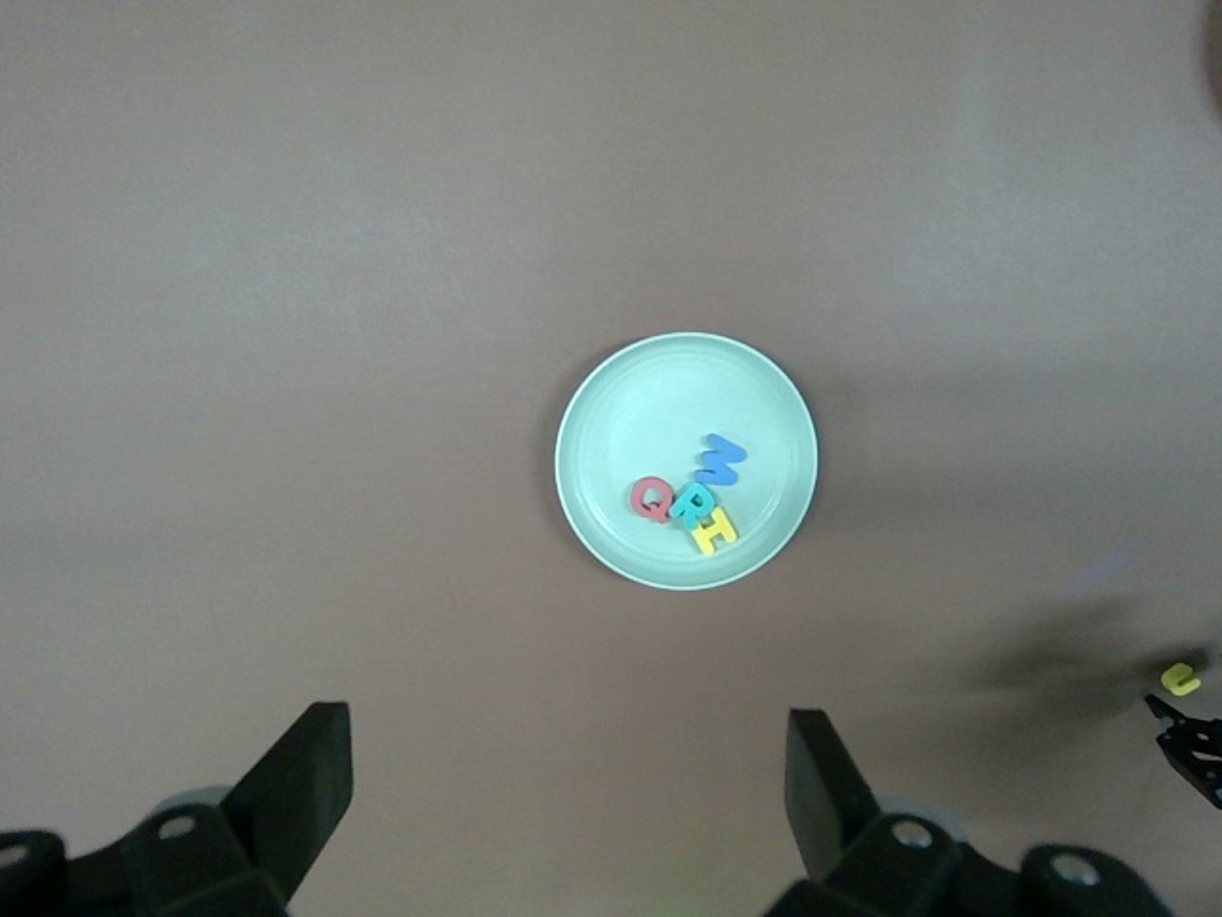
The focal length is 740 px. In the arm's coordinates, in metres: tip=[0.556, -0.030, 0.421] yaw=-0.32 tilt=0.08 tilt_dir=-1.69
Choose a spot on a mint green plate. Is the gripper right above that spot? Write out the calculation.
Mint green plate: at (642, 411)
Spot straight below the gripper: (595, 458)
Gap right in the picture ≈ 0.038 m
Gap up in the picture ≈ 0.036 m
Picture right, in the arm's axes = (cos(yaw), sin(yaw)) = (cos(-0.32), sin(-0.32)) = (0.949, -0.315)
Picture up, in the arm's axes = (-sin(yaw), cos(yaw)) = (0.315, 0.949)
Move = gap right * picture right + gap up * picture up = 0.038 * (0.949, -0.315) + 0.036 * (0.315, 0.949) = (0.047, 0.022) m
New position = tip + move = (0.556, -0.030) + (0.047, 0.022) = (0.603, -0.008) m
Distance to move = sqrt(0.047^2 + 0.022^2) = 0.052 m
Lined up (within 0.02 m)? 0.052 >= 0.02, so no
